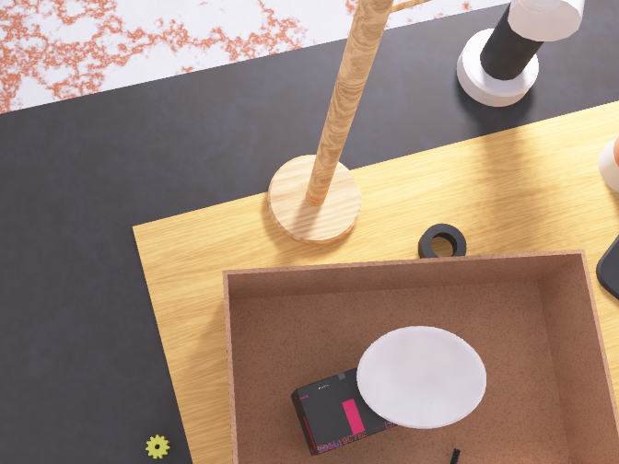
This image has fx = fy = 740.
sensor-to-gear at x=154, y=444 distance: 0.78m.
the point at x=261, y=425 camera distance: 0.81m.
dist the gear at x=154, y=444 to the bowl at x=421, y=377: 0.29m.
